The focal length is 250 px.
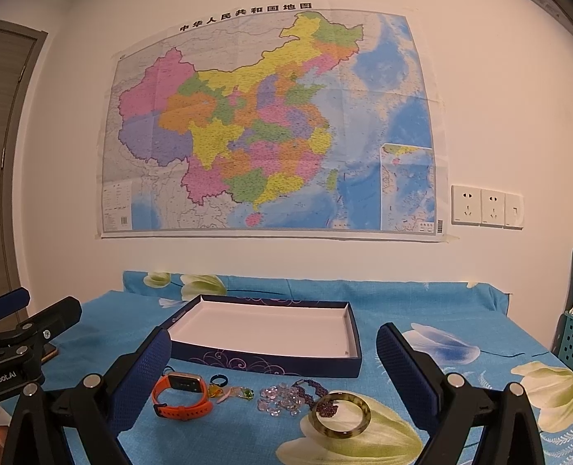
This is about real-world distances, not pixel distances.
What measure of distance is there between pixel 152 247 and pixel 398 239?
2.004 ft

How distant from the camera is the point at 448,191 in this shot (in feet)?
1.60

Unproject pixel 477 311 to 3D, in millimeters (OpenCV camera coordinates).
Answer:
(428, 160, 423)

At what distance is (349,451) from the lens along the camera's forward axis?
0.16m

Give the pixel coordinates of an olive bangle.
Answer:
(340, 419)

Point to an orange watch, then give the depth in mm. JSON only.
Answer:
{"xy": [182, 397], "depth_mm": 227}

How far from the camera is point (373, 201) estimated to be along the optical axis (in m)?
0.52

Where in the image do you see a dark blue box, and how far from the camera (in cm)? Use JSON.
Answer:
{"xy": [271, 362], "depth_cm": 28.3}

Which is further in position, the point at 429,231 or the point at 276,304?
the point at 429,231

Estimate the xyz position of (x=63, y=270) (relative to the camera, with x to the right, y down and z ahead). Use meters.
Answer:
(-0.868, 0.122, 0.692)

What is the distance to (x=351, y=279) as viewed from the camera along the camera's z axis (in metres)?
0.54

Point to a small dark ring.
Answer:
[218, 380]

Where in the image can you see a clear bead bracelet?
(281, 399)

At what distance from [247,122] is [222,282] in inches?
14.78

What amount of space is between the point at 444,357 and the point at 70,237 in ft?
3.60

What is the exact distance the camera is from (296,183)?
538 millimetres

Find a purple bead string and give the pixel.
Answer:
[318,388]

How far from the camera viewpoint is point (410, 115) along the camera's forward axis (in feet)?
1.59

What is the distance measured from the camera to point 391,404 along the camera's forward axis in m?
0.21

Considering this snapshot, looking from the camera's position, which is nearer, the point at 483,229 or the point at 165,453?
the point at 165,453

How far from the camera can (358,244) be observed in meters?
0.53

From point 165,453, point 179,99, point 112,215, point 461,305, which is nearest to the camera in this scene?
point 165,453

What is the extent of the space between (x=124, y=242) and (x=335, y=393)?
0.67 m
